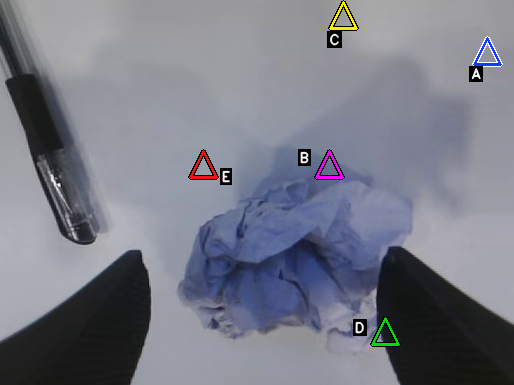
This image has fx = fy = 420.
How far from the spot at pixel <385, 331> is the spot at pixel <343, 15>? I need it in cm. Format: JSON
{"result_cm": 10.2}
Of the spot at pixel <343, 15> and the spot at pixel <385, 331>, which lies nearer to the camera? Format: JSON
{"result": "spot at pixel <385, 331>"}
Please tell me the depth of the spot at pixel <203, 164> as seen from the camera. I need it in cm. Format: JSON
{"result_cm": 16.1}
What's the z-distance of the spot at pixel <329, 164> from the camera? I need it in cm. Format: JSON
{"result_cm": 15.5}
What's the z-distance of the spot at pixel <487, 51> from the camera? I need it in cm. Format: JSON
{"result_cm": 13.8}
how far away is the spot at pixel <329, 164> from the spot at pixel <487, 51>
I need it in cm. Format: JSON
{"result_cm": 6.5}
